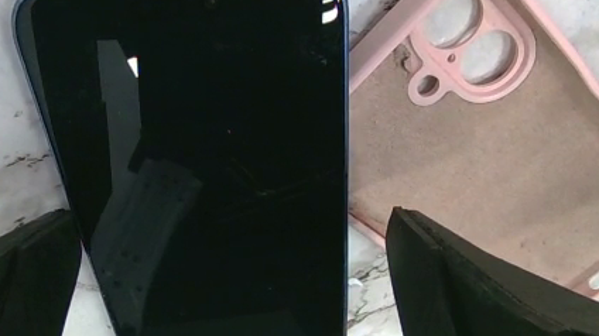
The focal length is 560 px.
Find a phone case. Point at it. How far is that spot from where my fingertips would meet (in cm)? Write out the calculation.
Where the fingertips would meet: pixel (231, 222), depth ~ 14.9 cm
Phone case: pixel (520, 158), depth ~ 17.8 cm
Ahead = object depth - fingertip depth = 17.8 - 14.9 = 2.9 cm
Right of the fingertips ~ 9.2 cm
Down from the fingertips ~ -1.7 cm
Total distance = sqrt(ahead**2 + right**2 + down**2) = sqrt(2.9**2 + 9.2**2 + (-1.7)**2) = 9.8 cm
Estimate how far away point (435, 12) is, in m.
0.14
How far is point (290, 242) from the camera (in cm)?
15.2
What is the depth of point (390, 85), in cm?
15.2
